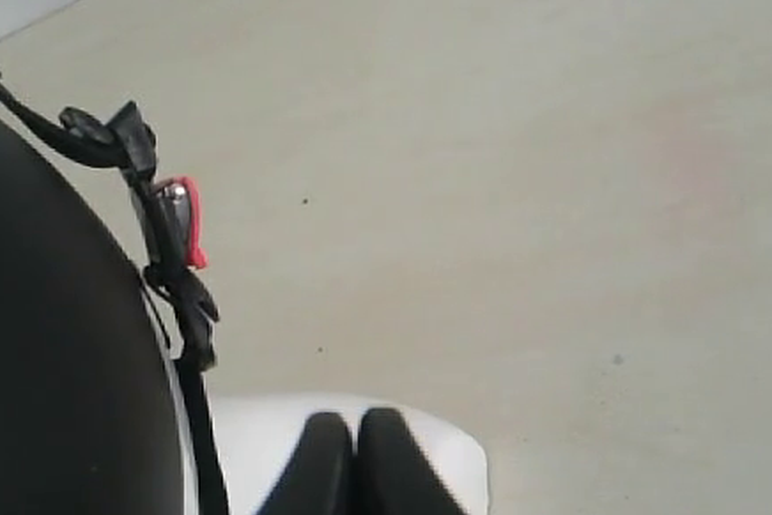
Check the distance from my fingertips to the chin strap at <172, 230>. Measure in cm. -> 12.5 cm
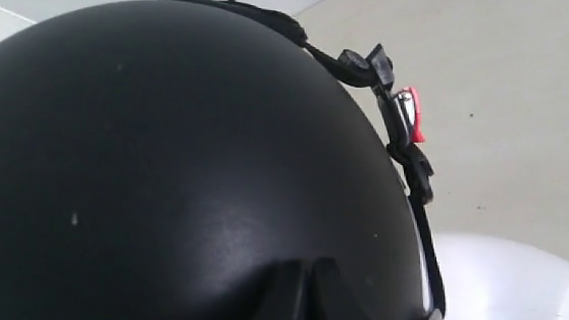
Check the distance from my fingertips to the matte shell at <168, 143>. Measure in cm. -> 4.8 cm
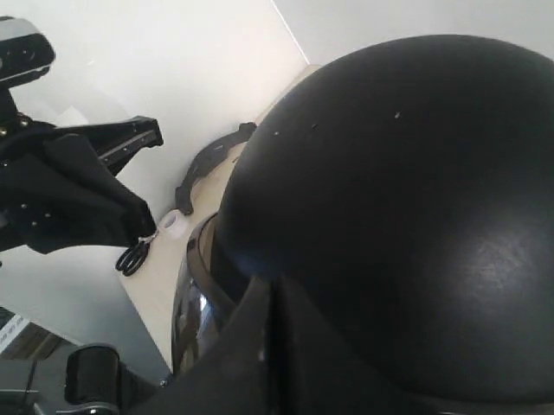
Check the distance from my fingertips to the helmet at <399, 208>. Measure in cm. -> 6.4 cm
